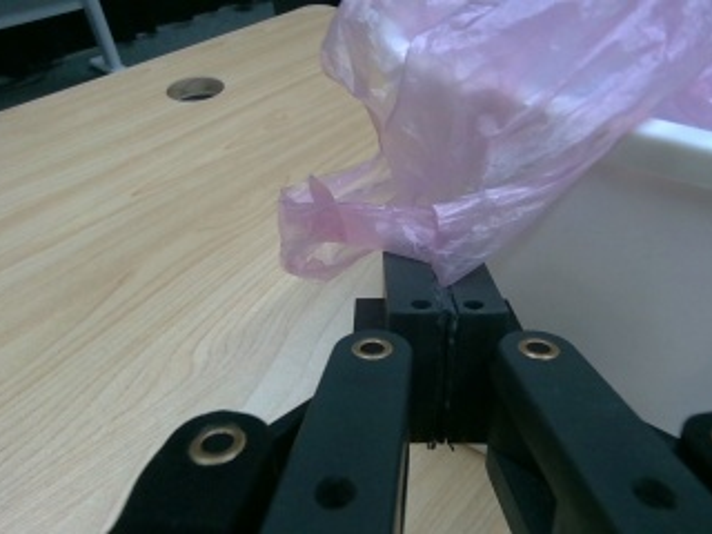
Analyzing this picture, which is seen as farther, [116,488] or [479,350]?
[116,488]

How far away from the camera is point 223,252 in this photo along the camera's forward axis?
286 mm

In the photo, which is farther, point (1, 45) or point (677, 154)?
point (1, 45)

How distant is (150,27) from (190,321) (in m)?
2.45

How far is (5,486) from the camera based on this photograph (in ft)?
0.63

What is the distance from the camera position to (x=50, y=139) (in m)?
0.38

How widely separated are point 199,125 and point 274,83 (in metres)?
0.09

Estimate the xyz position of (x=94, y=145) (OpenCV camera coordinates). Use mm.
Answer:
(-194, -91, 372)

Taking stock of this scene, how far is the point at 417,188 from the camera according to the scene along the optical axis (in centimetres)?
11.4

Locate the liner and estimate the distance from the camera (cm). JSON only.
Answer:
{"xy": [450, 239], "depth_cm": 9.7}

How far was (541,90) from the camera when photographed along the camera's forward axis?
0.09 meters

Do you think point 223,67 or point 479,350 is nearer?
point 479,350

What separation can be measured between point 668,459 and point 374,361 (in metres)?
0.04

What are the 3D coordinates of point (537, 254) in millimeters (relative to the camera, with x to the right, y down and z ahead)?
(44, -3, 116)

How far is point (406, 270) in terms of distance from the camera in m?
0.10

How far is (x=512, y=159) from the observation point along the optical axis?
0.09m

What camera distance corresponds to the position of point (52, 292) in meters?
0.27

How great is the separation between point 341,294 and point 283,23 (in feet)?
1.39

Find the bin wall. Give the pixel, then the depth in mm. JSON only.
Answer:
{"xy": [670, 277], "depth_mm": 96}
